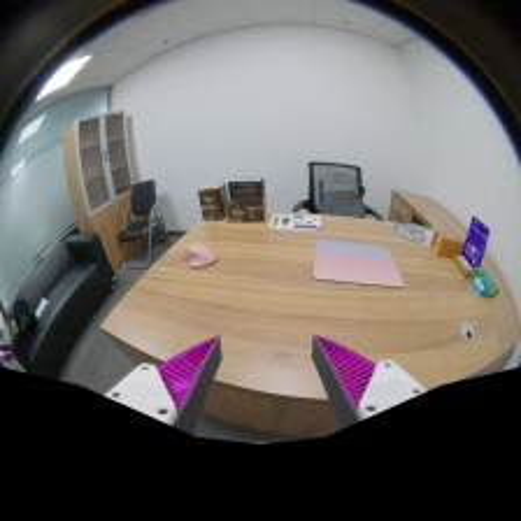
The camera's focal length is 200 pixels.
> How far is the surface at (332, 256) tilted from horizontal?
0 degrees
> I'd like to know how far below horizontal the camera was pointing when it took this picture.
34 degrees
